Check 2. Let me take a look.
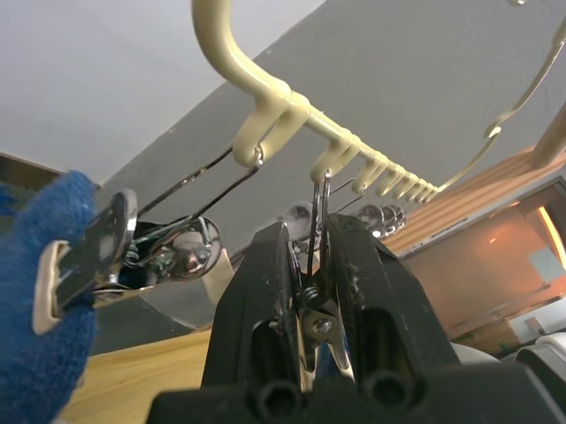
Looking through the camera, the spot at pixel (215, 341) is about 6.2 centimetres away.
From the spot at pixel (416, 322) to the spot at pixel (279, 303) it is 2.5 centimetres.
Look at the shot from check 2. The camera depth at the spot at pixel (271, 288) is 7.0 centimetres.
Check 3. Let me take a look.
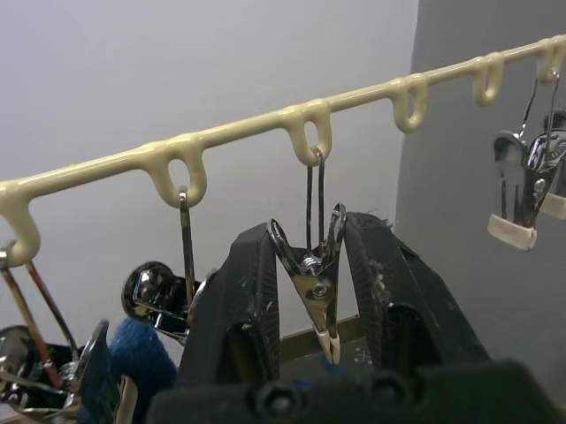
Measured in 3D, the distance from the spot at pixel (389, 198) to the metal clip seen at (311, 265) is 77.0 centimetres.
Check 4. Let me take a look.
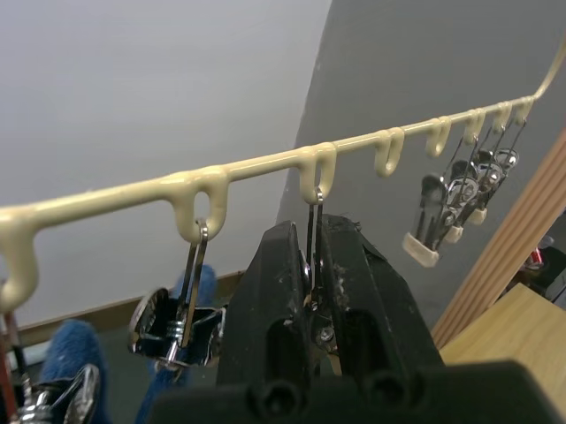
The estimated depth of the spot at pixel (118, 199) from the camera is 7.8 centimetres.
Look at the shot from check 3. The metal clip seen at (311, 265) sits 11.0 centimetres from the camera.
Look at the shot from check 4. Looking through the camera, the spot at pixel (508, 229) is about 40.1 centimetres away.
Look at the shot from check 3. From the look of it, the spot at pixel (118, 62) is 56.7 centimetres from the camera.
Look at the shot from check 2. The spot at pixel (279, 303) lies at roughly 6.7 centimetres from the camera.
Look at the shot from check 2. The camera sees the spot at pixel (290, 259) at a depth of 9.2 centimetres.
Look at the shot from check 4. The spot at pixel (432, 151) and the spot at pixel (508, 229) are 30.6 centimetres apart.
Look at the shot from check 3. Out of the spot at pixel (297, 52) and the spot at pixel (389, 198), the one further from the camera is the spot at pixel (389, 198).
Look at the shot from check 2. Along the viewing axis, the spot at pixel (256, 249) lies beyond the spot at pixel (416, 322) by 2.4 centimetres.
